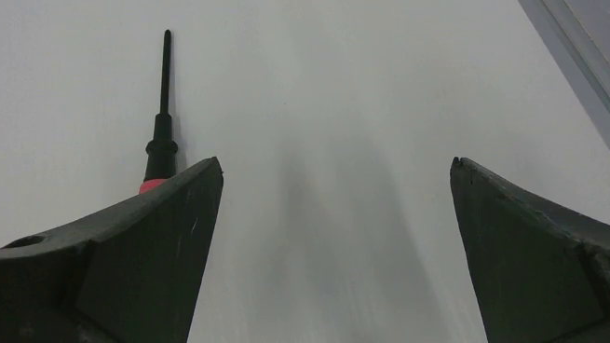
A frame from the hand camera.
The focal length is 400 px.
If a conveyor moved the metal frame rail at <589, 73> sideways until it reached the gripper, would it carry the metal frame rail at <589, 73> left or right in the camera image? left
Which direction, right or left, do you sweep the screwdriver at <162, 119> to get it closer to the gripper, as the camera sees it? right
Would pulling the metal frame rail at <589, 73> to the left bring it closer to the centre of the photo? yes
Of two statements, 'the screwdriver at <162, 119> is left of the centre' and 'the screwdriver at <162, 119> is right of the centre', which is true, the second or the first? the first
